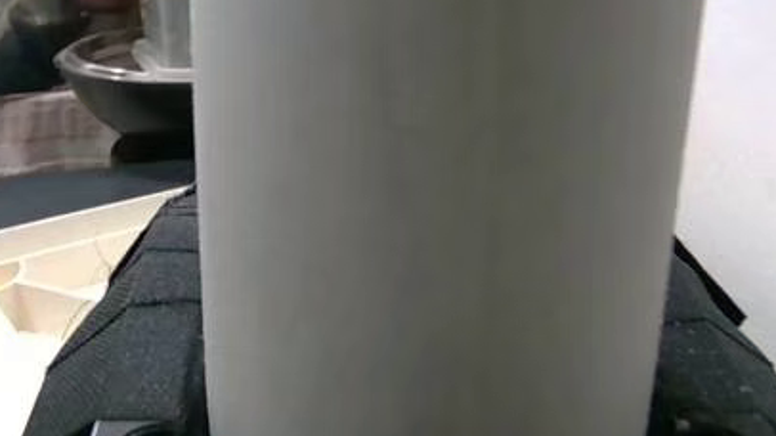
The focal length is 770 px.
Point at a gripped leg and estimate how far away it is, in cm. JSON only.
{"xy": [463, 100], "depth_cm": 5.5}
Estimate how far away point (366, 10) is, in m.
0.055
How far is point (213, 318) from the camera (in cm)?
6.3
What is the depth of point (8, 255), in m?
0.548
